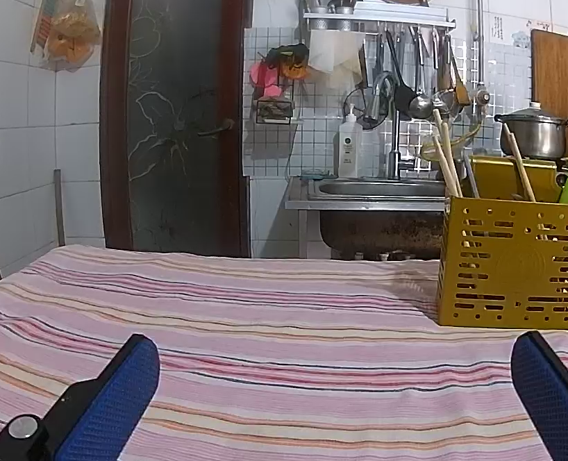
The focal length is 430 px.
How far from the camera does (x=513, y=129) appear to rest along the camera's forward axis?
128.3 centimetres

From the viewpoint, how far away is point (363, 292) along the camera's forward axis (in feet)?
1.579

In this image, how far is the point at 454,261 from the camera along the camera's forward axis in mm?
386

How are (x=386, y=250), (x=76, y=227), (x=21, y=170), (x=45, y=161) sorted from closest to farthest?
(x=386, y=250) < (x=21, y=170) < (x=45, y=161) < (x=76, y=227)

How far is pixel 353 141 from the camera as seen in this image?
62.47 inches

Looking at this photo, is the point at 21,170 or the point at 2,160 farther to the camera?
the point at 21,170

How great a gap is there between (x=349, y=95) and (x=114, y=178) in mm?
1045

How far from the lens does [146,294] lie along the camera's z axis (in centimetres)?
46.7

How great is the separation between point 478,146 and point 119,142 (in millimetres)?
1509

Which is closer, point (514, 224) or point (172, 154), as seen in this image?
point (514, 224)

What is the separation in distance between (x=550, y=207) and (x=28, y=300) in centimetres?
54.8

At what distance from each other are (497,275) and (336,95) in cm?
136.7

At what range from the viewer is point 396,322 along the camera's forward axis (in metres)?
0.404

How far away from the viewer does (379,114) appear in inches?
60.03

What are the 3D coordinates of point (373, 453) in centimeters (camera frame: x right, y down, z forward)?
(5.1, 13.5, 23.0)

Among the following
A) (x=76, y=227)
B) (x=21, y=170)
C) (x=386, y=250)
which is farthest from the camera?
(x=76, y=227)

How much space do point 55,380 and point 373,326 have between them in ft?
0.944

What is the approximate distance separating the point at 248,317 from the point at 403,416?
0.199m

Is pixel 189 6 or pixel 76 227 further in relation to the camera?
pixel 76 227

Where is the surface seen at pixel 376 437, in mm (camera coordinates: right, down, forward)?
(55, 131, 244)

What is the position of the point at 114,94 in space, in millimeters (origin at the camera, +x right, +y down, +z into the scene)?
(-733, -570, 1671)

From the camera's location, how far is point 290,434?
253 mm

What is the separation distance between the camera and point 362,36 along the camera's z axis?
1482 millimetres
